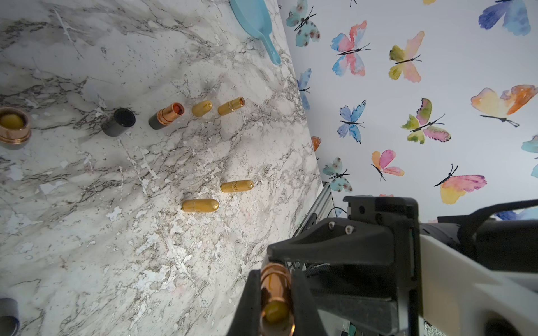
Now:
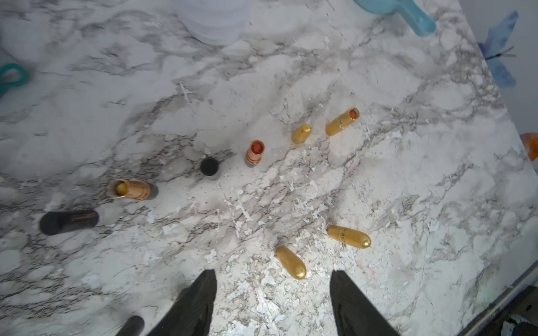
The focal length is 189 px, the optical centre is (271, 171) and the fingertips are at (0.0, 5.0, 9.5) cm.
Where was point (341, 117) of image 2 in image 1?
[232, 102]
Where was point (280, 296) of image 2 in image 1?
[187, 241]
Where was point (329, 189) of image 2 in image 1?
[221, 156]
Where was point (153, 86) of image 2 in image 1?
out of view
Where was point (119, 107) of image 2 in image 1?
out of view
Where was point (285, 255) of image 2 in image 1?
[195, 201]
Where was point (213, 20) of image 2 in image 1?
out of view
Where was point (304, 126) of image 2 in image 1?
[206, 102]
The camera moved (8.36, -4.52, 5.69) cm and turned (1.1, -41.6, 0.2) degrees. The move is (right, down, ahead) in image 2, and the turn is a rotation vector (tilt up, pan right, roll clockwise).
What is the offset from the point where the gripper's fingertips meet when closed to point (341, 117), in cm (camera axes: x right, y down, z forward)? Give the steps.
Same point in image 1: (232, 102)
Lens distortion: small
Without the rotation = (232, 102) rotated by (-1.1, 41.6, -0.2) degrees = (379, 98)
Parallax in x = 379 - 341 = 38 px
Pixels from centre = 379 - 271 = 108 px
Depth = (focal length * move right - pixels from centre * move ahead) / parallax = (189 * 8.36 - 108 * 5.69) / 38 = (1580.04 - 614.52) / 38 = 965.52 / 38 = 25.4 cm
Right of the camera: about 9.4 cm
Down from the camera: about -6.8 cm
Offset = (right, down, depth) - fingertips = (9.4, -6.8, 25.4) - (0.0, 5.0, 9.5) = (9.4, -11.8, 15.9) cm
Between the fingers? no
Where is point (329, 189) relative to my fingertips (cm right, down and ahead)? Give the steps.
Same point in image 1: (221, 156)
Lens distortion: small
Without the rotation = (221, 156) rotated by (-1.1, 41.6, -0.2) degrees = (366, 159)
Parallax in x = 366 - 329 = 37 px
Pixels from centre = 366 - 271 = 95 px
Depth = (focal length * move right - pixels from centre * move ahead) / parallax = (189 * 8.36 - 95 * 5.69) / 37 = (1580.04 - 540.55) / 37 = 1039.49 / 37 = 28.1 cm
Right of the camera = (x - centre x) * depth / focal length = (329 - 271) * 28.1 / 189 = 8.6 cm
Down from the camera = (y - centre y) * depth / focal length = (189 - 171) * 28.1 / 189 = 2.7 cm
Offset = (right, down, depth) - fingertips = (8.6, 2.7, 28.1) - (0.0, 5.0, 9.5) = (8.6, -2.3, 18.6) cm
Between the fingers? no
